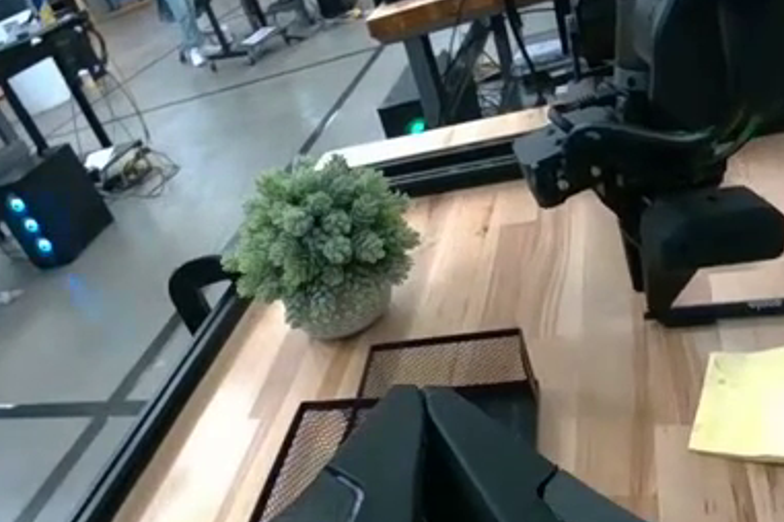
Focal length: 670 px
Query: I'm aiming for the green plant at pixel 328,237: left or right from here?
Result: left
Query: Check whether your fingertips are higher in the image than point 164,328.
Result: no
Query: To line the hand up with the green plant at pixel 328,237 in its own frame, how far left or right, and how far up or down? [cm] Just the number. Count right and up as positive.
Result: [-4.2, -6.1]
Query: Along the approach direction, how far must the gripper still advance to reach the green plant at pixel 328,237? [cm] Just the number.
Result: 36.4
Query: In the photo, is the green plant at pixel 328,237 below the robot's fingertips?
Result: no
